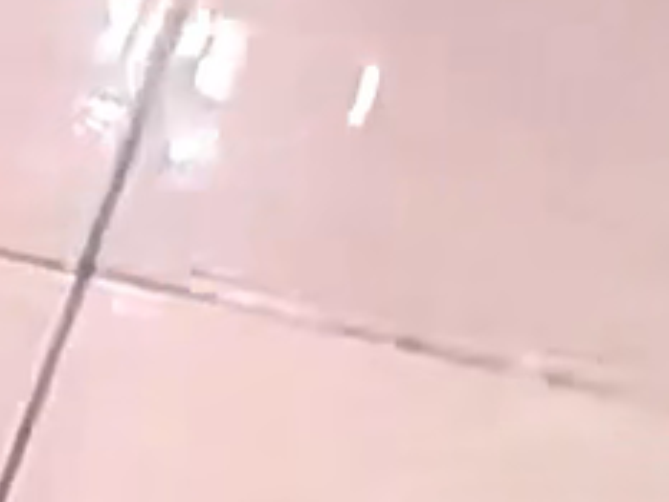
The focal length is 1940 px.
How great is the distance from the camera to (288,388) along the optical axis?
530 millimetres

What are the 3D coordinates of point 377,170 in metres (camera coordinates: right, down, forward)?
(0.012, -0.023, 0.555)

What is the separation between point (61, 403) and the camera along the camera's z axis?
1.753ft

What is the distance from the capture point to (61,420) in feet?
1.746

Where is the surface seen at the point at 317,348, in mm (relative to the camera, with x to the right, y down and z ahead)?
(-5, 27, 534)

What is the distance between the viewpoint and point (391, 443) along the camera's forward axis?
520mm

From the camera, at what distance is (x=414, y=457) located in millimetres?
518

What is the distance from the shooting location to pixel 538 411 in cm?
51.9

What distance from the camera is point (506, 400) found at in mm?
522

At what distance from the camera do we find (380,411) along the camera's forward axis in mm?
525

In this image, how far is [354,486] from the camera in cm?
51.6

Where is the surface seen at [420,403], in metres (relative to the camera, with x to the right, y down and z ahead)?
(0.023, 0.041, 0.524)
